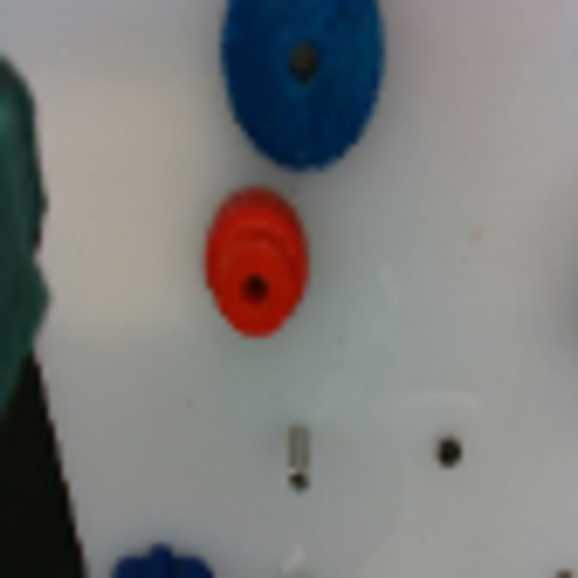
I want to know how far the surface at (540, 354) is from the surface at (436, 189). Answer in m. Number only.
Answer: 0.14
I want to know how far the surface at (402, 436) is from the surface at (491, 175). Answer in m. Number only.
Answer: 0.19
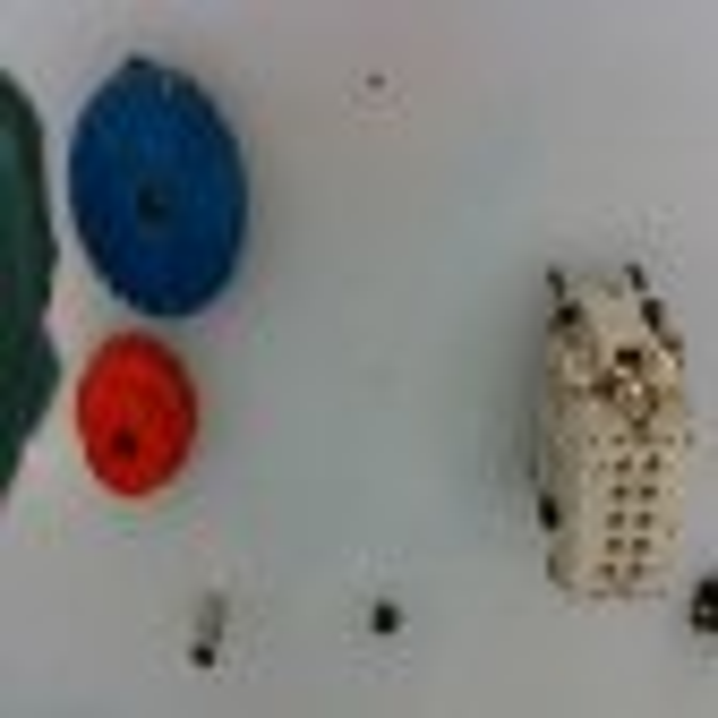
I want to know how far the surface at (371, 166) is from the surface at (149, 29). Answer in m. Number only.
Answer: 0.10
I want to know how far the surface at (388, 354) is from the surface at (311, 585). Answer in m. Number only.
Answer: 0.12
